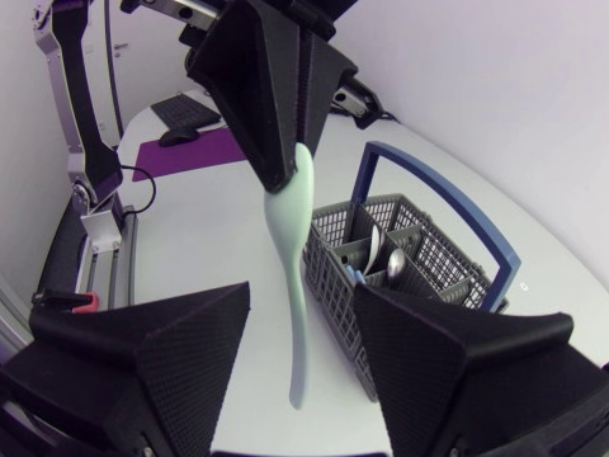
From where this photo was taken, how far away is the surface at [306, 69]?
roughly 0.105 metres
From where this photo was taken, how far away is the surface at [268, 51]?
roughly 0.089 metres
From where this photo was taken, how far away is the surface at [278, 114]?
roughly 0.088 metres
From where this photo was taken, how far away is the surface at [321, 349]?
roughly 0.335 metres
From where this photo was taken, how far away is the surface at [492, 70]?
roughly 0.578 metres
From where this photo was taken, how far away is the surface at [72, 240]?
roughly 1.474 metres
